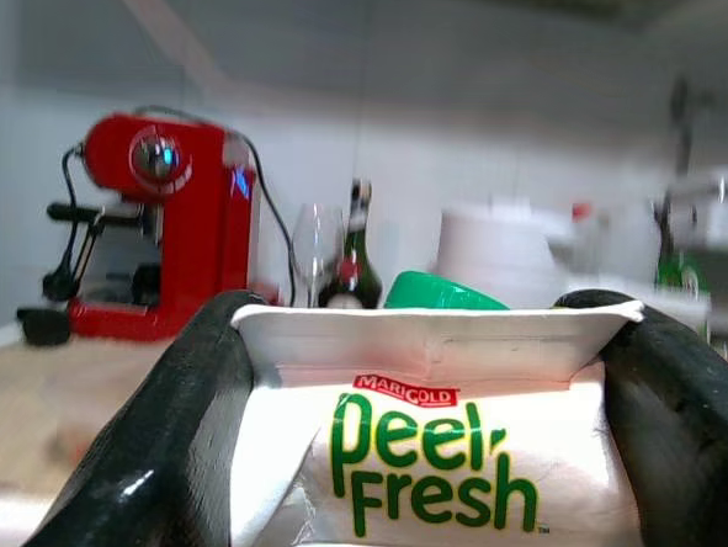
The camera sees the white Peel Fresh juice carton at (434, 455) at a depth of 7.1cm.
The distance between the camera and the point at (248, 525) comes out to 7.1cm.
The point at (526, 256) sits 63.0cm from the camera.
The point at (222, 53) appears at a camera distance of 83.8cm.
